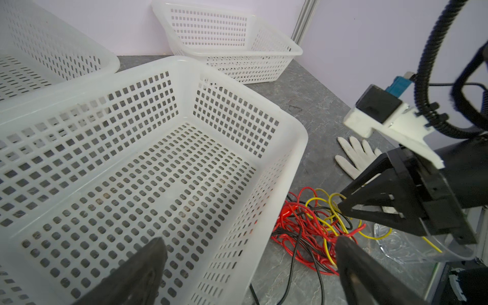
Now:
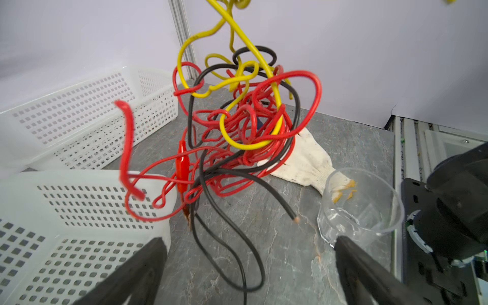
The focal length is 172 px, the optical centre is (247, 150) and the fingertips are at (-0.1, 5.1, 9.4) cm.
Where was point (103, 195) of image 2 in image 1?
[242, 109]
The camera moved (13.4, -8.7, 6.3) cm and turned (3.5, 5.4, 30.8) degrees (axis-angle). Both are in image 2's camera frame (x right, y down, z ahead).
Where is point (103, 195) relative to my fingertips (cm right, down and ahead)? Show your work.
Same point in image 1: (242, 109)
Lens distortion: small
Without the rotation = (242, 109) rotated by (-3.5, -5.4, -30.8) degrees = (209, 132)
Disparity in x = 209 - 103 = 106 px
Pixels from centre = 209 - 247 = -38 px
Depth = (focal length × move right - pixels from centre × move ahead) / disparity = (172 × 13.4 - (-38) × 6.3) / 106 = (2304.8 - (-239.4)) / 106 = 2544.2 / 106 = 24.0 cm
Right of the camera ≈ -20.2 cm
Down from the camera ≈ 6.0 cm
From the fingertips = (right, down, depth) - fingertips = (-20.2, 6.0, 24.0) - (-0.1, 5.1, 9.4) = (-20.1, 0.9, 14.6) cm
If I closed now, would that point be between the fingertips? no
